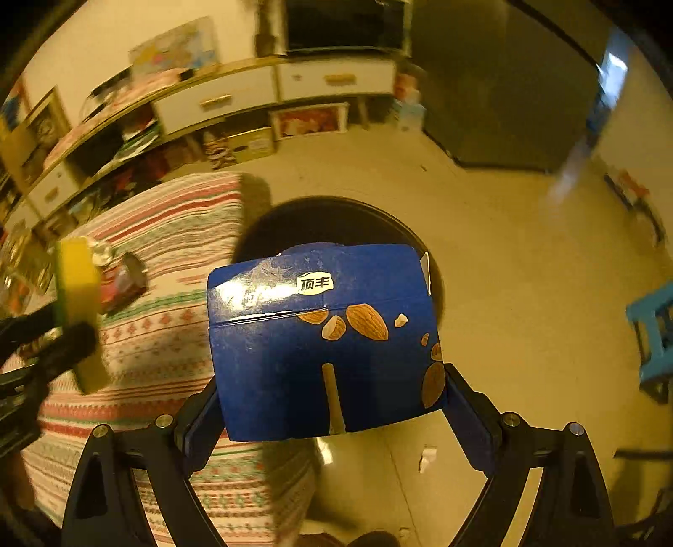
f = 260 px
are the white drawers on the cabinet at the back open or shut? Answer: they're shut
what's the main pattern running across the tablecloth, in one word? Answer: stripes
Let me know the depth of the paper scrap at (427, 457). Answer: 42.5 cm
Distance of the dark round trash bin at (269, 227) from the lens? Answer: 32.4 cm
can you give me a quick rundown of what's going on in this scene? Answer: a gripper is holding a printed cardboard box above a dark round bin, next to a table with a patterned cloth. another gripper on the left has something yellow in it. behind them there's a low cabinet cluttered with stuff, and a blue stool sits off to the right.
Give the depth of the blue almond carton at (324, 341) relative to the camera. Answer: 9.1 cm
